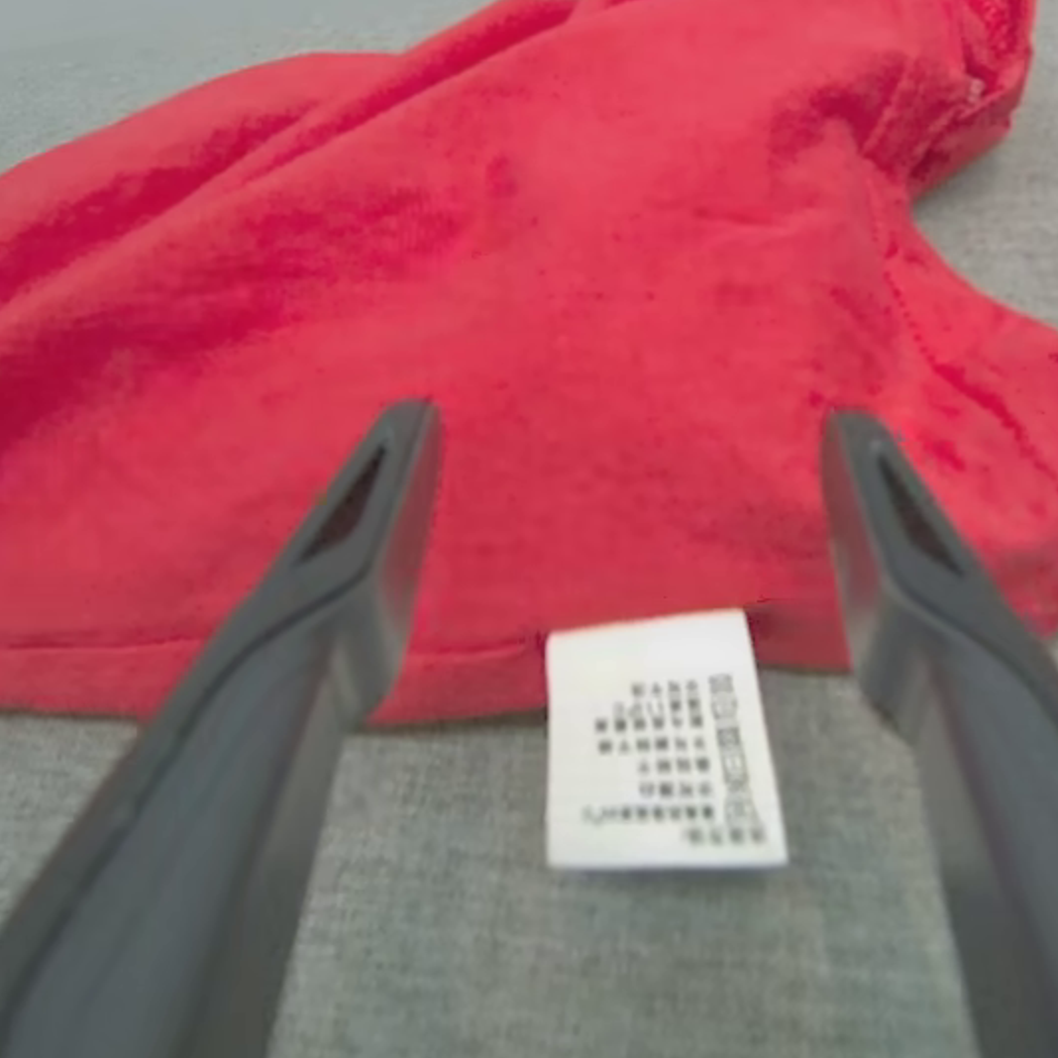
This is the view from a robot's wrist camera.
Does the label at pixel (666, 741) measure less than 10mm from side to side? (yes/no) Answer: no
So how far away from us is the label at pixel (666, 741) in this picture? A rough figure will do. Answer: Around 0.11m.
